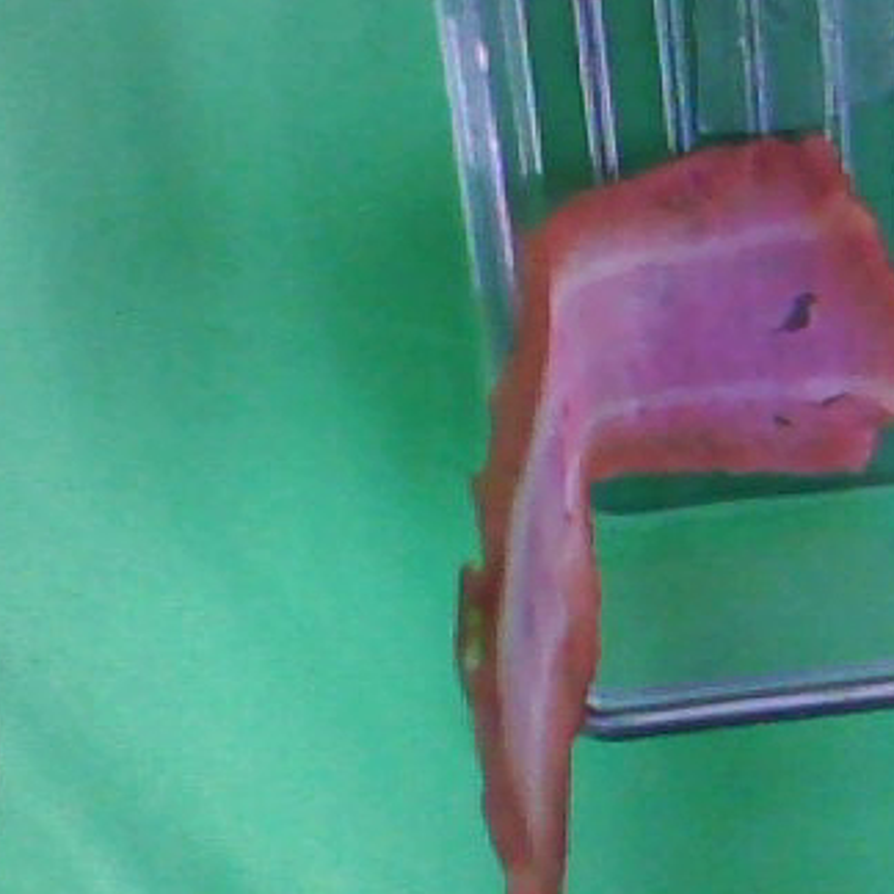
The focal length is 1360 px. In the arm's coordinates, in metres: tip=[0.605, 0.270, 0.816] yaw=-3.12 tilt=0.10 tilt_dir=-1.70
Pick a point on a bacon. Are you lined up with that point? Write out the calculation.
Bacon: at (674, 426)
Where the gripper would land: (529, 692)
Error right in the picture ~ 0.023 m
Error up in the picture ~ -0.002 m
Picture right, in the arm's axes = (cos(yaw), sin(yaw)) = (cos(-3.12), sin(-3.12)) = (-1.000, -0.022)
Picture up, in the arm's axes = (-sin(yaw), cos(yaw)) = (0.022, -1.000)
Move = error right * picture right + error up * picture up = 0.023 * (-1.000, -0.022) + (-0.002) * (0.022, -1.000) = (-0.023, 0.001) m
New position = tip + move = (0.605, 0.270) + (-0.023, 0.001) = (0.582, 0.271) m
Length of the move = sqrt((-0.023)**2 + 0.001**2) = 0.023 m
Lined up (within 0.02 m)? 0.023 >= 0.02, so no
